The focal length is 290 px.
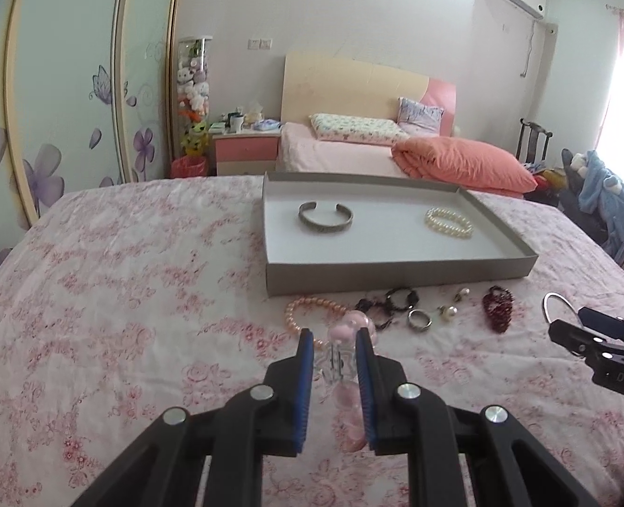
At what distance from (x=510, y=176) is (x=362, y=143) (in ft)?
3.19

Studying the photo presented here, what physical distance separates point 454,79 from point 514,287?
8.474 ft

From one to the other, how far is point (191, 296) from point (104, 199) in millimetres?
307

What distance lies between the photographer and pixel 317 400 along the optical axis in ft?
0.56

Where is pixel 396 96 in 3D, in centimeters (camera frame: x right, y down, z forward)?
(66.2, -128.6, 202.7)

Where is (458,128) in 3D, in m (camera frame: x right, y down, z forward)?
(1.339, -1.196, 2.266)

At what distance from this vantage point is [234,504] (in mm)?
37

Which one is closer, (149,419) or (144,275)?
(149,419)

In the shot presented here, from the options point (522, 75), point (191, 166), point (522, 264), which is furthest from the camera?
point (522, 75)

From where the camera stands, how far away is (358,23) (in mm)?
1686

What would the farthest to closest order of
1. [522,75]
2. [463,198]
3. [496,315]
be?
1. [522,75]
2. [463,198]
3. [496,315]

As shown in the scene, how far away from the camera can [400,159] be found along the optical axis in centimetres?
152.9

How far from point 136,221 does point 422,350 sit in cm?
36.4

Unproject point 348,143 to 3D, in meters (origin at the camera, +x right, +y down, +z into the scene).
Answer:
(0.223, -0.712, 1.754)

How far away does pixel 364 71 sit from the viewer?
189.6 centimetres

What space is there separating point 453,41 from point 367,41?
82.1 centimetres

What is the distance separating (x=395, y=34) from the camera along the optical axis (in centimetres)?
176.2

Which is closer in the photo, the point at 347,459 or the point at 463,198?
the point at 347,459

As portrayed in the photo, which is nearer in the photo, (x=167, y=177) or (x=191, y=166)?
(x=191, y=166)

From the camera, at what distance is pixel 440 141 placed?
1304 mm

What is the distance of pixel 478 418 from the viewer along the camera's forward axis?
2.28 inches

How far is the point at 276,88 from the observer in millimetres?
1951

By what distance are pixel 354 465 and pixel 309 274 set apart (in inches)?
5.91
